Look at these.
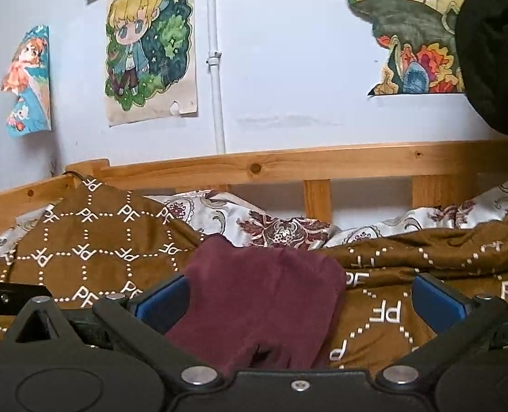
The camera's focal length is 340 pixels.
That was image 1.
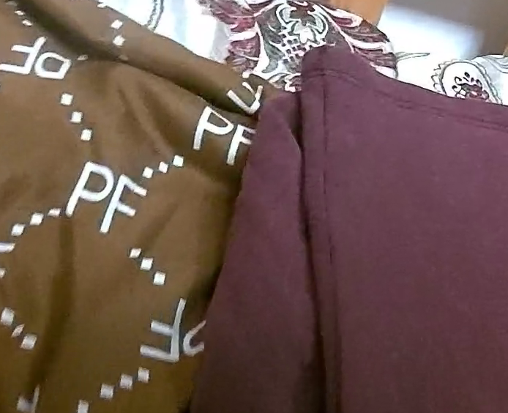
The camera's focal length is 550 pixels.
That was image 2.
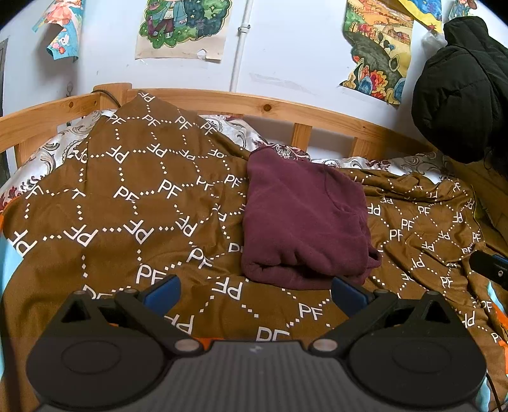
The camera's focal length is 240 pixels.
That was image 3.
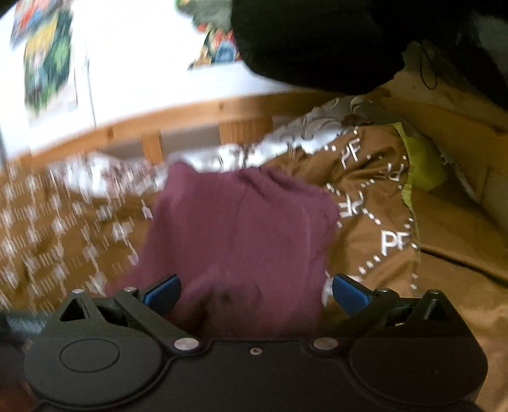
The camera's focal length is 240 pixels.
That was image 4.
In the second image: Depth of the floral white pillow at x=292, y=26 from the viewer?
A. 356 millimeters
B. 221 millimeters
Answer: A
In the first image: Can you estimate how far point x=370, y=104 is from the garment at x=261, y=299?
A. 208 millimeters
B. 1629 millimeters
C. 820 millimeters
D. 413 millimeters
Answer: D
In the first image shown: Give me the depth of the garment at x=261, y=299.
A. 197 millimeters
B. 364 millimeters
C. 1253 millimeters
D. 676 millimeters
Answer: B
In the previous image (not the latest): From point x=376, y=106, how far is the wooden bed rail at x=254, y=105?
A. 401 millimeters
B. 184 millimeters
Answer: A
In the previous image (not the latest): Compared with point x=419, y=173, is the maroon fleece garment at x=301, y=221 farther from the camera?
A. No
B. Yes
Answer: A
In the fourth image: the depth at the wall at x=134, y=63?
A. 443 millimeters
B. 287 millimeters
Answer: A
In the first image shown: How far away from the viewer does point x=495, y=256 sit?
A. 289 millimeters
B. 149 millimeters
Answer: A
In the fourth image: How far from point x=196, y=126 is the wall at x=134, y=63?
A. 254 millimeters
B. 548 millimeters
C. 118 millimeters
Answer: A
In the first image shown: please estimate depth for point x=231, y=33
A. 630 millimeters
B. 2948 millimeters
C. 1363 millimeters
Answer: A
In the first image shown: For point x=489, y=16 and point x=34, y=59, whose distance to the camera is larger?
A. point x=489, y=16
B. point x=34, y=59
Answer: B
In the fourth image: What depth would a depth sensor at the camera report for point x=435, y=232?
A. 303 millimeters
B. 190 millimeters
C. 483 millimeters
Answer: B
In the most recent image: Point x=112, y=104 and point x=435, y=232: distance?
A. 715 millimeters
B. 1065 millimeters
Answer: A
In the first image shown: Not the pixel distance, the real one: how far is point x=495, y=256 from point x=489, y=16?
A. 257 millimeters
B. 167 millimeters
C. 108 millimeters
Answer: A
